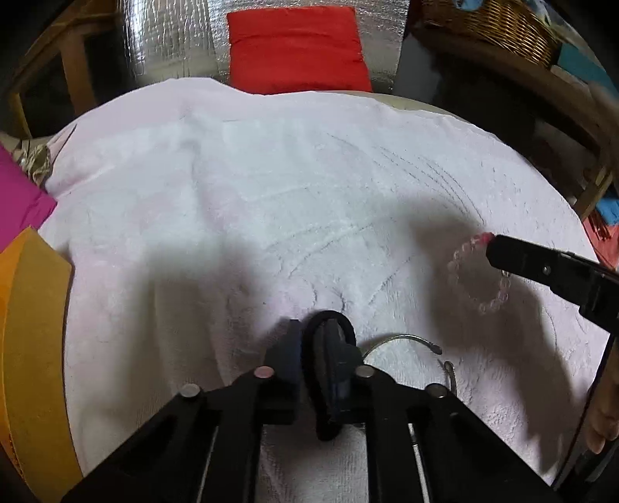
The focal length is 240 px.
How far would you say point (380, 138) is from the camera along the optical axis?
251mm

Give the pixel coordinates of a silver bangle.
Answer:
(409,348)

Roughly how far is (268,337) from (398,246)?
10.1 centimetres

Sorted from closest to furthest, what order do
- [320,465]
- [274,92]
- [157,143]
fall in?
[320,465] < [157,143] < [274,92]

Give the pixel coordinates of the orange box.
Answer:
(35, 348)

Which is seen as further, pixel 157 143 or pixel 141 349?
pixel 157 143

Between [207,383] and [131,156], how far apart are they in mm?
373

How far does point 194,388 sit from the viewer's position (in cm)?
6.2

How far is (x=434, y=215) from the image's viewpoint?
173 mm

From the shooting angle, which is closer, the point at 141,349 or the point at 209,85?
the point at 141,349

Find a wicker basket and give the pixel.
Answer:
[495,27]

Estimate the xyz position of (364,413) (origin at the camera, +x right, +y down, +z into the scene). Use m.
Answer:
(0.017, 0.045, 0.061)

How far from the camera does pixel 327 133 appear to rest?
0.828ft

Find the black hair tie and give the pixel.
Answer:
[310, 367]

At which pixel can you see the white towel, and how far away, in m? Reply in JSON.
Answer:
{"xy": [270, 185], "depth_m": 0.189}

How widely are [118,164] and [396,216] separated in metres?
0.406

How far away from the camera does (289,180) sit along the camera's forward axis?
193 mm

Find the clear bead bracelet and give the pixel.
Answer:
(477,277)

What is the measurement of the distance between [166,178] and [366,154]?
0.212 metres

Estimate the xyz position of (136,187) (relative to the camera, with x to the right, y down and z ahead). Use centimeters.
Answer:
(-19.4, -8.8, 20.5)

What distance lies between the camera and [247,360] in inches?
4.40

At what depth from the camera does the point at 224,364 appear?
4.34 inches

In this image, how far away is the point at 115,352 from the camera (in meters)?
0.107
